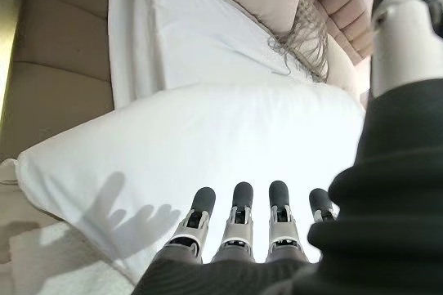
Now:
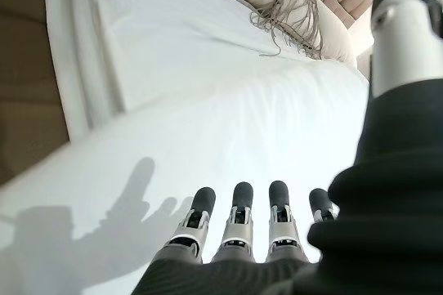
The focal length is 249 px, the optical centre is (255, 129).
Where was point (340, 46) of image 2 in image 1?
[345, 79]
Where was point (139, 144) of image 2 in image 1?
[178, 110]
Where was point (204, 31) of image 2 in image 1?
[230, 44]
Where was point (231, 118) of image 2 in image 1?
[244, 109]
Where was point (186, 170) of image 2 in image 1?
[208, 134]
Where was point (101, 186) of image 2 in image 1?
[151, 131]
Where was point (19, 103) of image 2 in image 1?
[80, 75]
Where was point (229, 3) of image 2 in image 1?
[252, 27]
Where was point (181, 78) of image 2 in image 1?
[208, 76]
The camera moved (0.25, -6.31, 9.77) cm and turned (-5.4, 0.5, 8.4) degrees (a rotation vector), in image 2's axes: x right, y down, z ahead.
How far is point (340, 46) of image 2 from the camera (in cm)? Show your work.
Same point in image 1: (345, 79)
Lens distortion: small
Without the rotation = (345, 79) rotated by (5.4, -0.5, -8.4) degrees = (335, 41)
Shift in x = 335 - 340 = -5 px, too small to triangulate
Depth by eye ~ 134.0 cm
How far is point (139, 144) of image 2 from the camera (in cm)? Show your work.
Same point in image 1: (178, 110)
Lens distortion: small
Without the rotation = (178, 110) rotated by (5.4, -0.5, -8.4) degrees = (171, 98)
Shift in y = 98 - 144 = -46 px
Pixels from centre = 98 - 129 = -31 px
Depth = (focal length * move down - pixels from centre * move ahead) / shift = (249 * (-6.31) - (-31) * 9.77) / (-46) = (-1571.19 - (-302.87)) / (-46) = -1268.32 / (-46) = 27.6 cm
